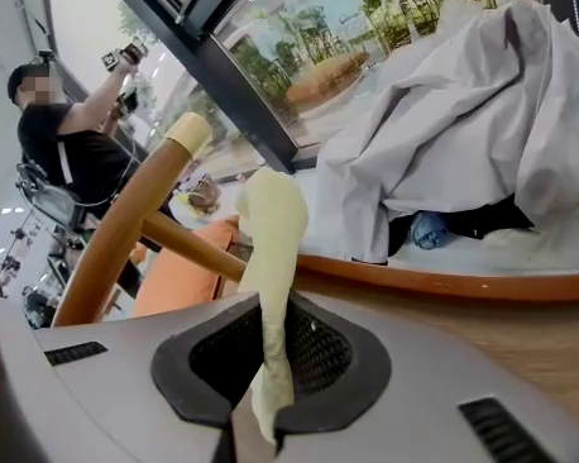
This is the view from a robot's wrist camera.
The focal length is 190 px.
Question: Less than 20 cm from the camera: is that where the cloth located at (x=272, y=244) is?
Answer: Yes.

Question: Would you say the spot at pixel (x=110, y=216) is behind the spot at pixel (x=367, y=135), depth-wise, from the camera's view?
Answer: No.

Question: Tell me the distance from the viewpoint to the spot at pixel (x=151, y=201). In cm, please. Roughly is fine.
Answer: 10 cm.

